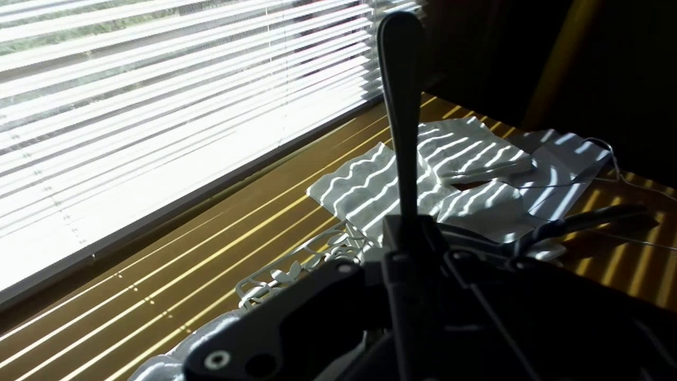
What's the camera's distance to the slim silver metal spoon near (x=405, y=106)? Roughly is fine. approx. 0.14 m
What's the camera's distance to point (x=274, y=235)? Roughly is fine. approx. 0.51 m
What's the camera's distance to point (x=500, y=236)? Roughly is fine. approx. 0.52 m
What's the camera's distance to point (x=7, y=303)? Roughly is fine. approx. 0.42 m
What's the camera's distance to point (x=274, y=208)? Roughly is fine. approx. 0.55 m
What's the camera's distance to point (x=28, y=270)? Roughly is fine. approx. 0.44 m
